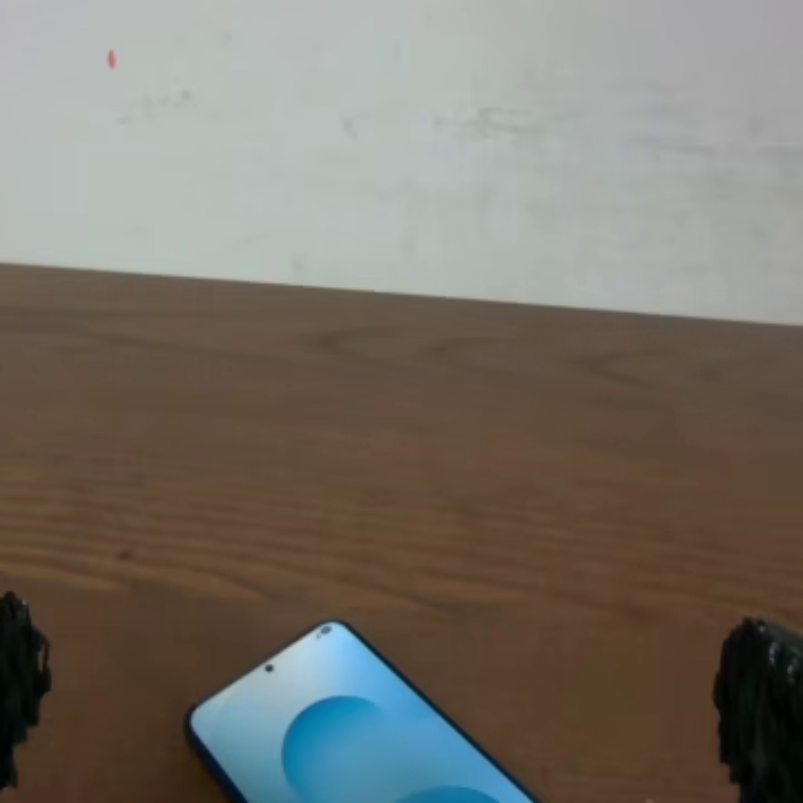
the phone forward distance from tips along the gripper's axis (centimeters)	10.7
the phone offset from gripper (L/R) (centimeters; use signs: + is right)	-2.0
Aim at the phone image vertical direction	down
